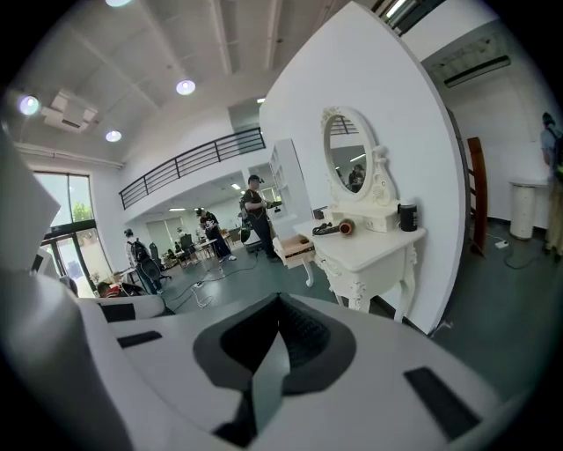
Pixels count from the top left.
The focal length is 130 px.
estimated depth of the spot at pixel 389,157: 52cm
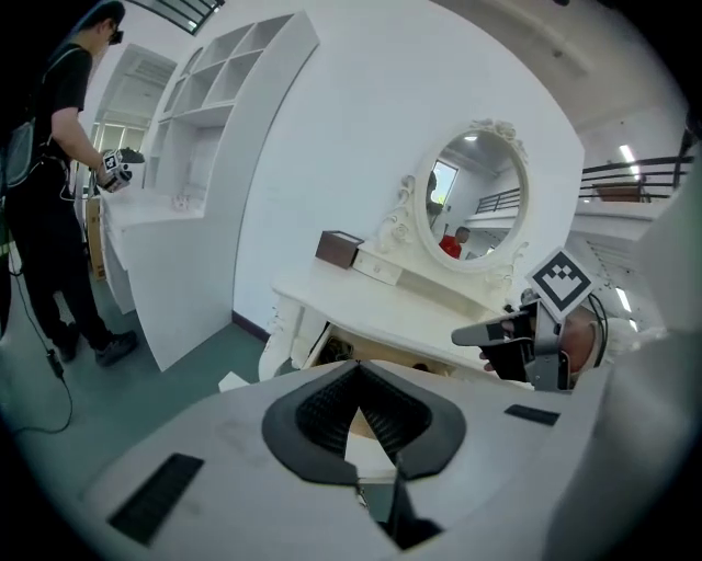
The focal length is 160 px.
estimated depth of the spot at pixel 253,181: 72cm
